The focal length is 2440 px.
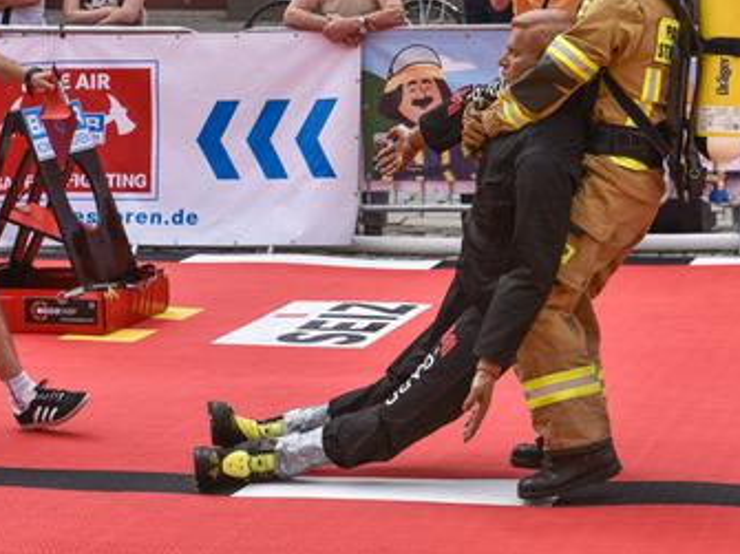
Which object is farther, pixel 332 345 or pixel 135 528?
pixel 332 345

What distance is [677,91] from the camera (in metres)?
7.55

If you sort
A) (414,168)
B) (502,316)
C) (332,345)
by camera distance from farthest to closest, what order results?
(414,168), (332,345), (502,316)

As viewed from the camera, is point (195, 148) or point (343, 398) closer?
point (343, 398)

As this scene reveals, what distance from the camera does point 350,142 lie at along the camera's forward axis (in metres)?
13.2

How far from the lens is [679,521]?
745 cm

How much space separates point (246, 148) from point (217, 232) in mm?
491

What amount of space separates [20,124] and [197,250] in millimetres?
2410

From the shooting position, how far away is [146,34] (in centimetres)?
1323

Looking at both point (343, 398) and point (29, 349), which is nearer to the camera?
point (343, 398)

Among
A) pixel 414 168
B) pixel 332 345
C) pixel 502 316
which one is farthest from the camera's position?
pixel 414 168

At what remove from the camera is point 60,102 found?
1093cm

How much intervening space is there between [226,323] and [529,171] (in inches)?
163

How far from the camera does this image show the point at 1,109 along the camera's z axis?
13.3 meters

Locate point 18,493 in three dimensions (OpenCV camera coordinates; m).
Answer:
(-1.14, 0.70, 7.96)

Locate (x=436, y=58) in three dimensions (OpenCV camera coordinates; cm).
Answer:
(35, -117, 1300)

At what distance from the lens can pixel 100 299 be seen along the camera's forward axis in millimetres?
11073

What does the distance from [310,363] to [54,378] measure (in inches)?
42.5

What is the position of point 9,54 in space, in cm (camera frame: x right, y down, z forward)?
(-196, -122, 1333)

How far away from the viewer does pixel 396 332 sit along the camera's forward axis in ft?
36.4

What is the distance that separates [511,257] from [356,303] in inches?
170

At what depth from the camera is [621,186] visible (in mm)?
7539

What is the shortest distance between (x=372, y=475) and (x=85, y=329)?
10.6 ft
